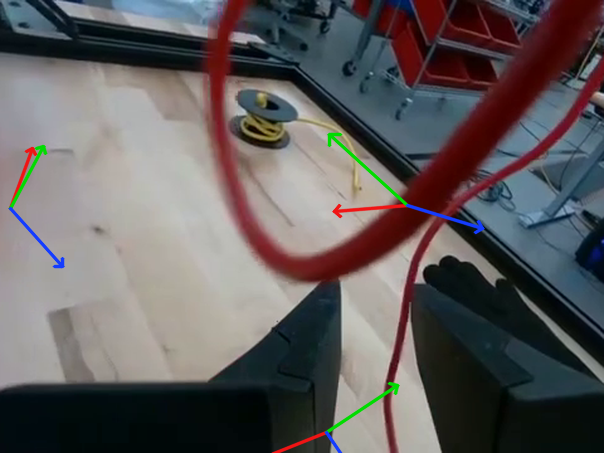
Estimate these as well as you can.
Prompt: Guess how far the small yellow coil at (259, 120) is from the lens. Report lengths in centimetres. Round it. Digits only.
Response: 43

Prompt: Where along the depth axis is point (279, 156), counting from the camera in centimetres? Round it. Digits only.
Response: 43

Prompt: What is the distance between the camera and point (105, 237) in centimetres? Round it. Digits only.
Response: 28

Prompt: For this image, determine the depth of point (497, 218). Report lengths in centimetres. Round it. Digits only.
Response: 219

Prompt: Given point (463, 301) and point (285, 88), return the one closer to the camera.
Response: point (463, 301)

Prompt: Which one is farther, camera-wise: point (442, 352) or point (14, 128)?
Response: point (14, 128)

